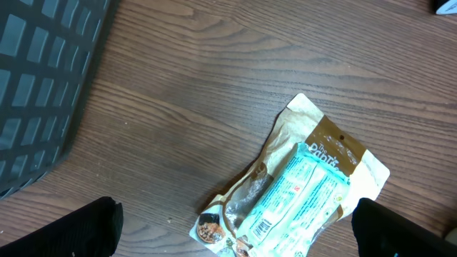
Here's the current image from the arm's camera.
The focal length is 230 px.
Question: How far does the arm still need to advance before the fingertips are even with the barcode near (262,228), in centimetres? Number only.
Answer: 11.0

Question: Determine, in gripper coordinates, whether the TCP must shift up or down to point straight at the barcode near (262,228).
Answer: down

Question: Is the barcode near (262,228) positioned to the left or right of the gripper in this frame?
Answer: right

